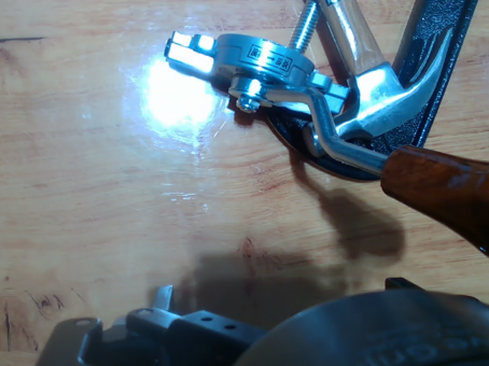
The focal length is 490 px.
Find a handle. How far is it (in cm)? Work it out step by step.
Pixel: (359, 47)
Endpoints: (330, 28), (361, 14)
Size in pixels = sqrt((361 - 330)^2 + (28 - 14)^2) = 34 px
Actual size ≈ 2.6 cm
Distance from the camera = focal length * actual size / size in pixels = 490 * 2.6 / 34 = 37.5 cm
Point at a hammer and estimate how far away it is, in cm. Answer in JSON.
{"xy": [387, 103], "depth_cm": 38.0}
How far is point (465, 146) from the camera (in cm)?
42.5
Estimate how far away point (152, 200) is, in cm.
42.7
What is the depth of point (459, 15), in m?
0.406
